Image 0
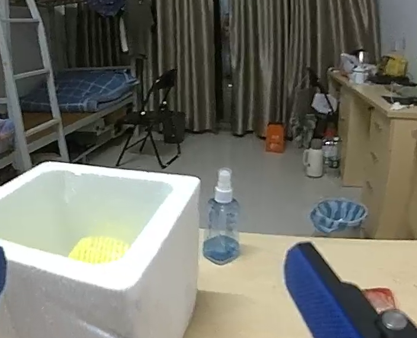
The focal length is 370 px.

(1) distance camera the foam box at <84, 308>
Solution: 0.7 ft
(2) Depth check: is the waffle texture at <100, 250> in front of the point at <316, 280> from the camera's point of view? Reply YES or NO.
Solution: NO
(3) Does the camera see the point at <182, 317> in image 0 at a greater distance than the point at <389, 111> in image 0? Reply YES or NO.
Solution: NO
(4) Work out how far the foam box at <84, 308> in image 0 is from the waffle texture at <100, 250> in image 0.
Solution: 0.4 ft
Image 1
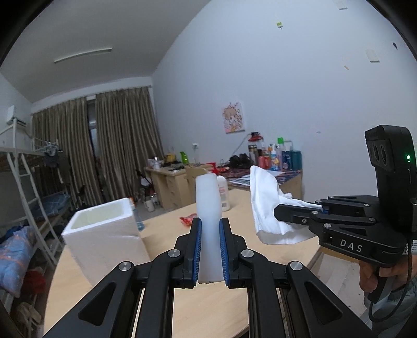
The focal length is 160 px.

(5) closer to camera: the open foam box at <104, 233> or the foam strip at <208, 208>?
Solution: The foam strip
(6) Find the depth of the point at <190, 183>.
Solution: 4.6 ft
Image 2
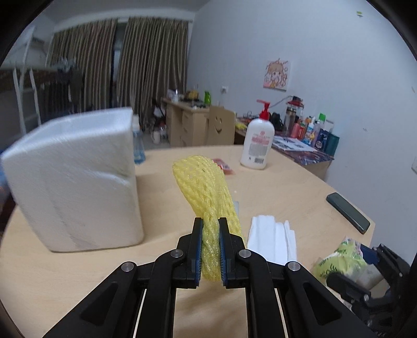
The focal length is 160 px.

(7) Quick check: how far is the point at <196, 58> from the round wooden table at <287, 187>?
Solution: 10.4 ft
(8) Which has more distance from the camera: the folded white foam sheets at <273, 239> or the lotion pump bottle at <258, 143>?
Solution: The lotion pump bottle
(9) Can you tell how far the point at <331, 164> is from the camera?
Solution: 3.0 ft
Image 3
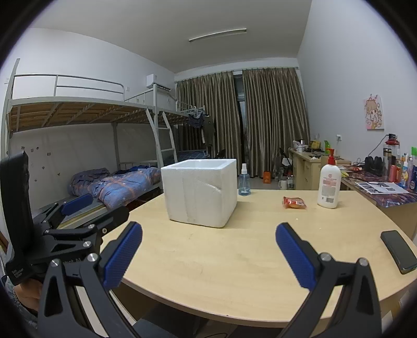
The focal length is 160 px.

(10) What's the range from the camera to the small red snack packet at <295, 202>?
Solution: 1.5 ft
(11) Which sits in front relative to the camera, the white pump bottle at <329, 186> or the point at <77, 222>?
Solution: The white pump bottle at <329, 186>
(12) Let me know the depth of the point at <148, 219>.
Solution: 1.6 ft
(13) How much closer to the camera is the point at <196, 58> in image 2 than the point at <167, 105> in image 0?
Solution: 3.7 ft
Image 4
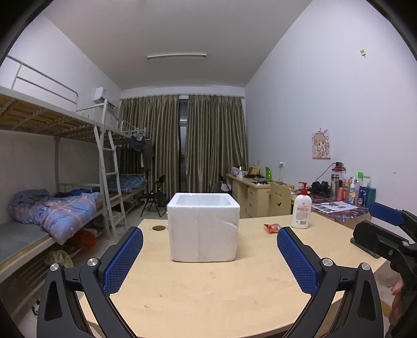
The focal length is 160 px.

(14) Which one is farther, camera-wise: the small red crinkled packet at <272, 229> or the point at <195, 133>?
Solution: The point at <195, 133>
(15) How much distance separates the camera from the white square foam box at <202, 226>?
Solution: 1.2 ft
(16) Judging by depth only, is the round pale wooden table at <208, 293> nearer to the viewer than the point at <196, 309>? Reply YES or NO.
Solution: NO
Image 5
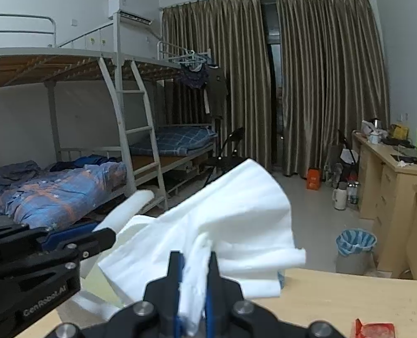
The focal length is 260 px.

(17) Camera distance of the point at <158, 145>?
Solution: 10.4 ft
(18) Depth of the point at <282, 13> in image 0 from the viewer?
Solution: 10.5 ft
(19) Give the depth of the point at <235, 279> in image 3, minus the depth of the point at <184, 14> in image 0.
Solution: -10.3 ft
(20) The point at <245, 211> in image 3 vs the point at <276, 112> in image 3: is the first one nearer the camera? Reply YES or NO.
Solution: YES
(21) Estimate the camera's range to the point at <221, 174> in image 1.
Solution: 4.3 ft
